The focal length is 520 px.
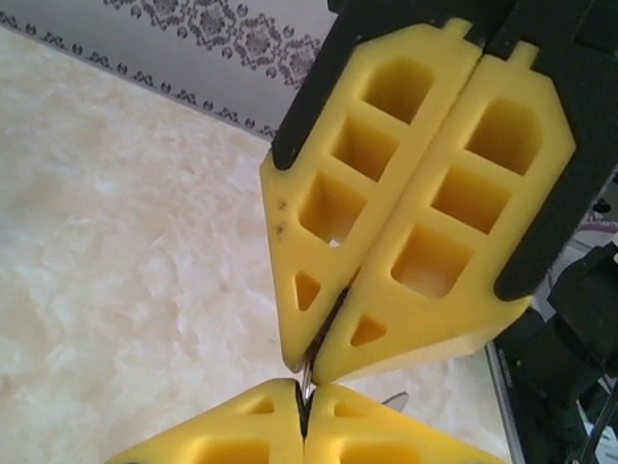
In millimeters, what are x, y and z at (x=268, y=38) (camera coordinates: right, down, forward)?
(-49, -235, 628)

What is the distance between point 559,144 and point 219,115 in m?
0.651

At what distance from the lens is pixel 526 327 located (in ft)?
1.675

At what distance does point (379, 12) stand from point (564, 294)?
40.1 cm

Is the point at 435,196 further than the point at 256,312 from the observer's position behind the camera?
No

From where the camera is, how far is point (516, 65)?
0.082 metres

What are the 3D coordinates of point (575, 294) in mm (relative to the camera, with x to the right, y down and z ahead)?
(215, 50, 422)

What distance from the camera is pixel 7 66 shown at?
0.507m

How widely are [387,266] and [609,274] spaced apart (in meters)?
0.389

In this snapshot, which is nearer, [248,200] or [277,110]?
[248,200]

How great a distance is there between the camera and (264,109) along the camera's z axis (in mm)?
685

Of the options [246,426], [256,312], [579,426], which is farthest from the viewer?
[579,426]

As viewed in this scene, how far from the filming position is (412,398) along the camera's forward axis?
16.22 inches

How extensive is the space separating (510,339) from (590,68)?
1.515ft

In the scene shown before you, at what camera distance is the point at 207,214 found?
47.2cm

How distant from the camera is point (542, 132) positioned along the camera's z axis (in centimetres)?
8.0

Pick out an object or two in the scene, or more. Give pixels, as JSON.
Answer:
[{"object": "keyring", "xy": [307, 381]}]

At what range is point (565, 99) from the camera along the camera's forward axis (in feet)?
0.261
